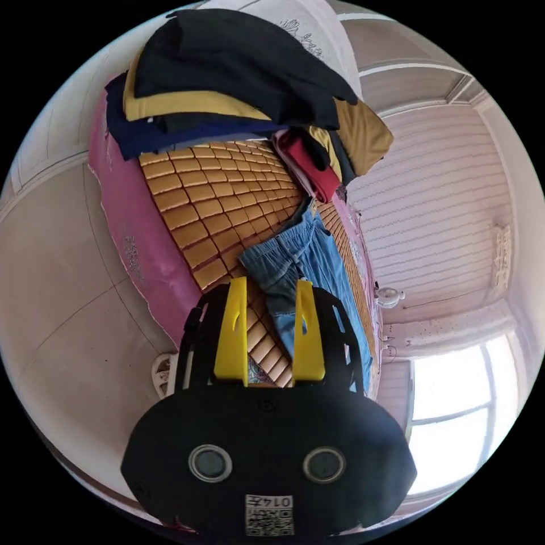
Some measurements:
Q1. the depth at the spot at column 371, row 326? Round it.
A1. 1.15 m.

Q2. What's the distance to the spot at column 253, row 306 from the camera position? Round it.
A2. 0.23 m.

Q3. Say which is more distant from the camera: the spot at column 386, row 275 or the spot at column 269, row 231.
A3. The spot at column 386, row 275.

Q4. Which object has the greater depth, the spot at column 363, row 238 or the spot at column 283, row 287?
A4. The spot at column 363, row 238.

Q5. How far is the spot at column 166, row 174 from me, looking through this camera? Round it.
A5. 0.16 m.

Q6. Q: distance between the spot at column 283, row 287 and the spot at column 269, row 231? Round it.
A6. 0.12 m.

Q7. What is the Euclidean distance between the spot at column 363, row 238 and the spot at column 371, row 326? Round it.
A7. 1.29 m.

